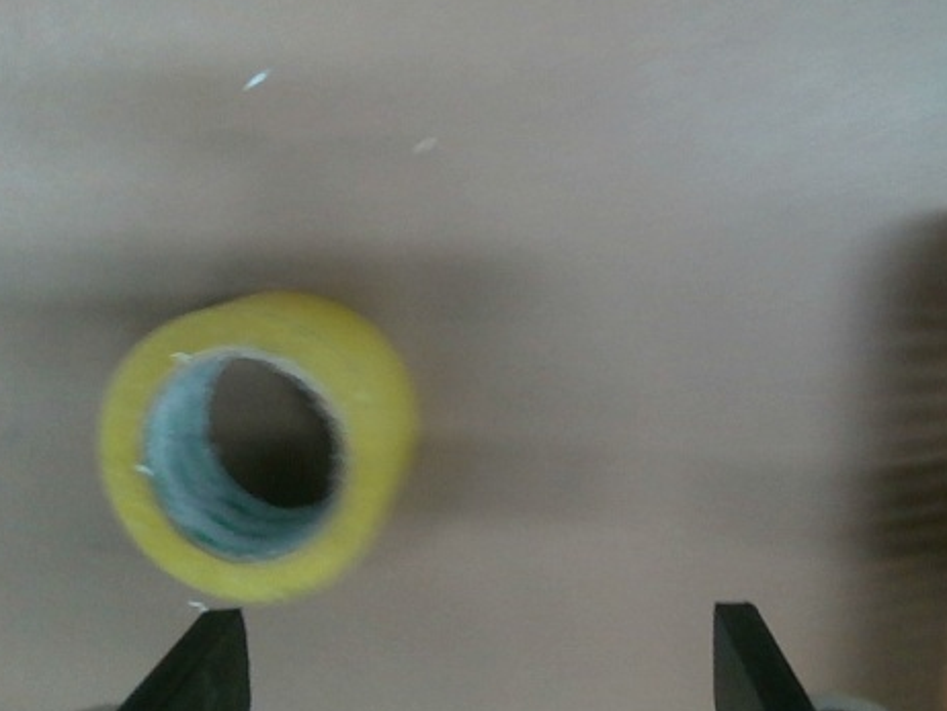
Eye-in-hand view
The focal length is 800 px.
how wide would u say the tape is
(in inches) 4.3
the depth at the tape (inches)? 11.6
